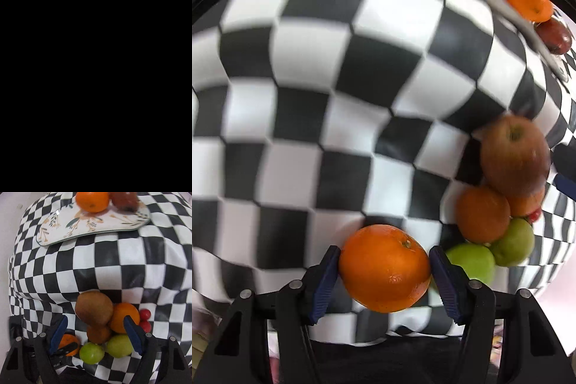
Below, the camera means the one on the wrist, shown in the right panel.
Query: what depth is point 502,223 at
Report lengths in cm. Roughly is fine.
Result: 12 cm.
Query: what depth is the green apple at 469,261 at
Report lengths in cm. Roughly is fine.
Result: 13 cm.
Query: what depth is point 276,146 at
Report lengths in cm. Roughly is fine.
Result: 9 cm.
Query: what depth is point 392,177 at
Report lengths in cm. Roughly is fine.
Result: 13 cm.
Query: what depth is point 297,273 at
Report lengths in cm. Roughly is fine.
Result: 10 cm.
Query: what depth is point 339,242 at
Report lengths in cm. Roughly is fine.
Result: 12 cm.
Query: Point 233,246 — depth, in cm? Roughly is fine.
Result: 8 cm.
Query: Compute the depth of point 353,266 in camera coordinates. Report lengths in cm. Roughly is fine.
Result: 9 cm.
